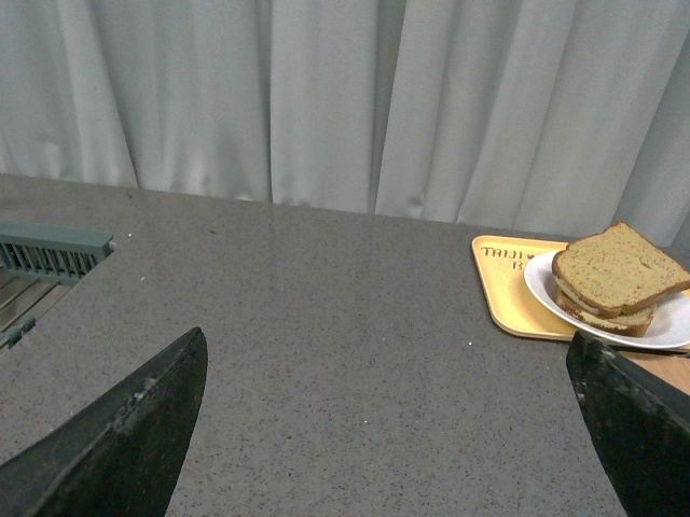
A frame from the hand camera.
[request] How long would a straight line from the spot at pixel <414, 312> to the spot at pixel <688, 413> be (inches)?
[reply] approx. 18.3 in
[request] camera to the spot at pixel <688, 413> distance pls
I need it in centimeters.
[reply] approx. 7.1 cm
